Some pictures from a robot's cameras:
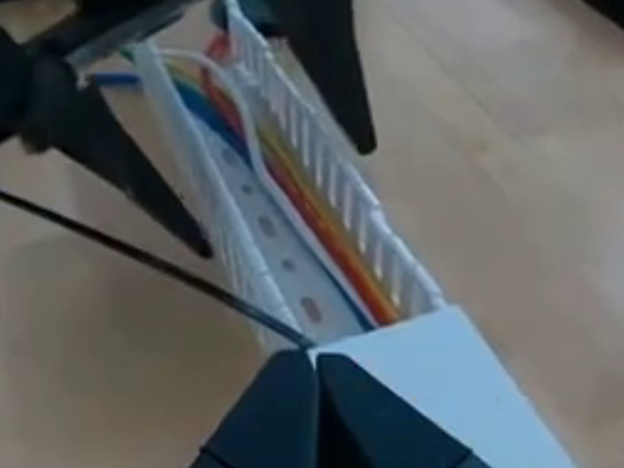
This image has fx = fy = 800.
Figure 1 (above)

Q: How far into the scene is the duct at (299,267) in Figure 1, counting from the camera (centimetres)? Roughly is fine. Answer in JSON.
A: {"result_cm": 32}
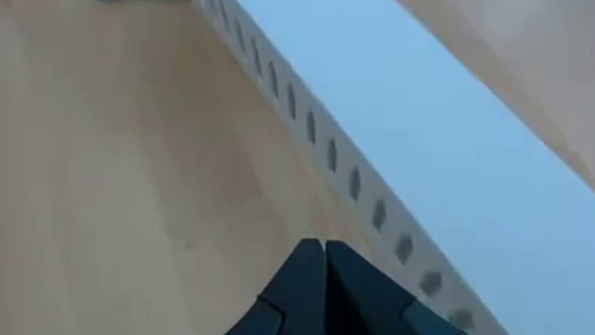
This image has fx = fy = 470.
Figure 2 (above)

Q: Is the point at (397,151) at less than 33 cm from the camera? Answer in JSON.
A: {"result": true}
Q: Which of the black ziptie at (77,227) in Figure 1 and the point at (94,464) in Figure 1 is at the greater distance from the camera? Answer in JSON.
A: {"result": "black ziptie at (77,227) in Figure 1"}
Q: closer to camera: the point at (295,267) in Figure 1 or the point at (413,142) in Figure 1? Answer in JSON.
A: {"result": "point at (295,267) in Figure 1"}
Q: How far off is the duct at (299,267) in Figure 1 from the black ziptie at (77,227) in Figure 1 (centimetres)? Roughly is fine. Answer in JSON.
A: {"result_cm": 10}
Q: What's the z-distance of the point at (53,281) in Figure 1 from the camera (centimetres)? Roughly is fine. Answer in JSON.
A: {"result_cm": 32}
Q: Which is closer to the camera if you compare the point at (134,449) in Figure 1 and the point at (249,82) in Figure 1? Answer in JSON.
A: {"result": "point at (134,449) in Figure 1"}
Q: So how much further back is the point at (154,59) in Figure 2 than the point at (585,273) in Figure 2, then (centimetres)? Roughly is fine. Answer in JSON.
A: {"result_cm": 11}
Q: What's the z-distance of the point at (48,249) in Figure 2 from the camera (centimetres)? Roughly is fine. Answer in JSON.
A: {"result_cm": 19}
